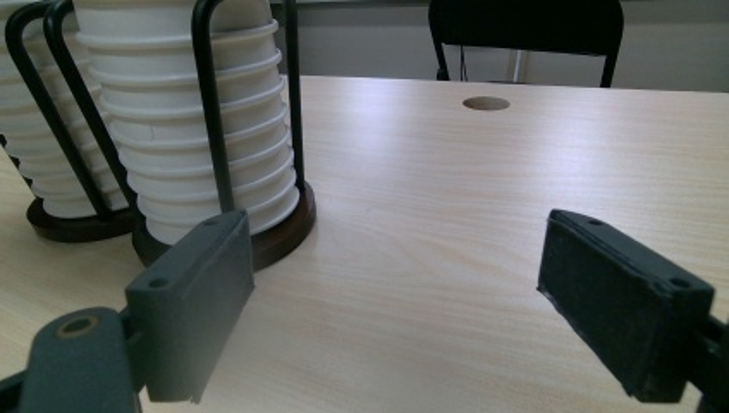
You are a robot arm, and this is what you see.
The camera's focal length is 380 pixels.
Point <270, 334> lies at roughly one hundred sixty-three millimetres from the camera.
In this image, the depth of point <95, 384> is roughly forty-eight millimetres.
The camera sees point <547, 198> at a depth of two hundred forty-one millimetres.
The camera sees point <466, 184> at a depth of two hundred sixty-two millimetres.
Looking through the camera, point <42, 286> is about one hundred ninety-eight millimetres away.
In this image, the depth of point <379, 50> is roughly one thousand five hundred twenty-one millimetres.
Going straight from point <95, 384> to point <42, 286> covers two hundred four millimetres.
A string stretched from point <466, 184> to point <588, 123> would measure one hundred seventy millimetres.
